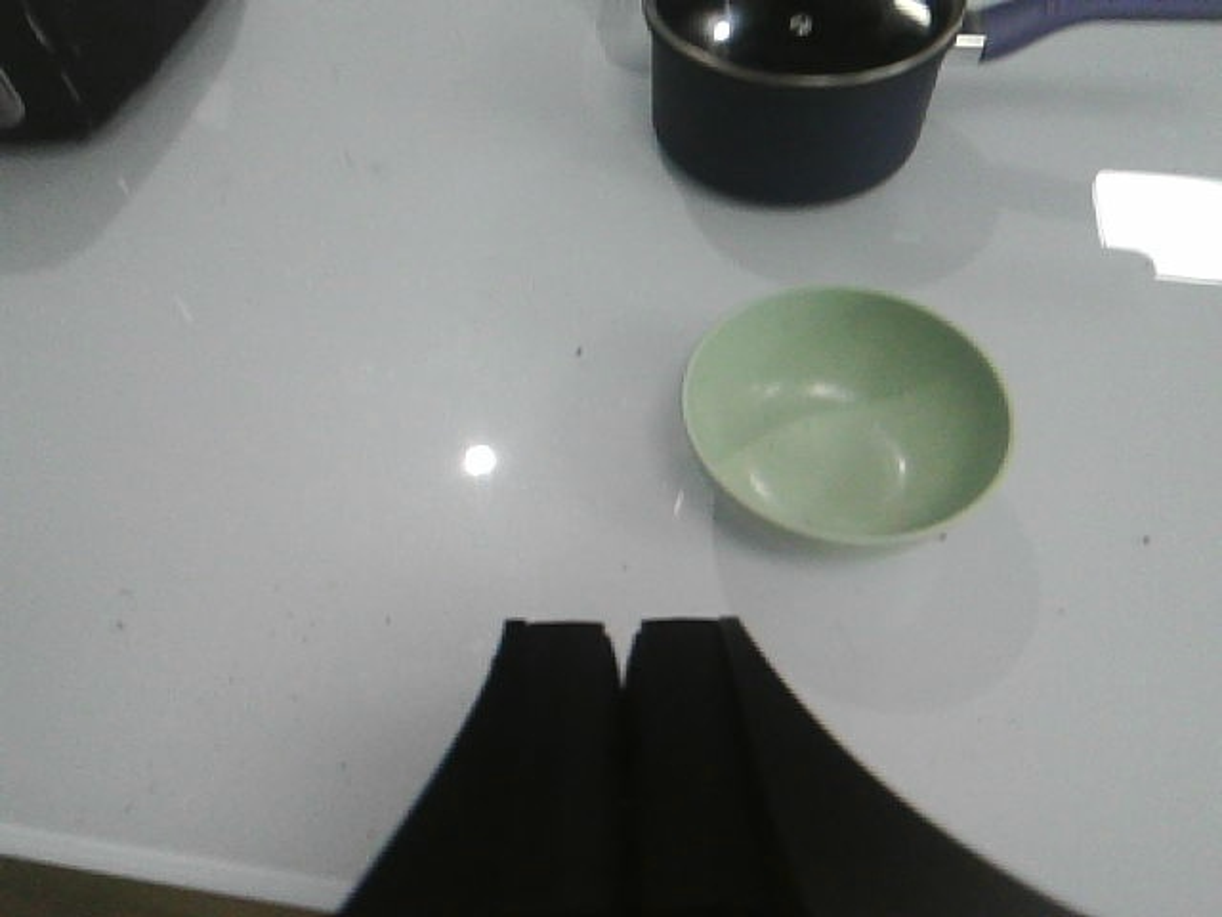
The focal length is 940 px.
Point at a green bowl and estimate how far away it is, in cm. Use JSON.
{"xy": [846, 411], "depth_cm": 46.0}
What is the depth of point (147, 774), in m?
0.370
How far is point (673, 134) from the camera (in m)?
0.545
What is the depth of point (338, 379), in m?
0.476
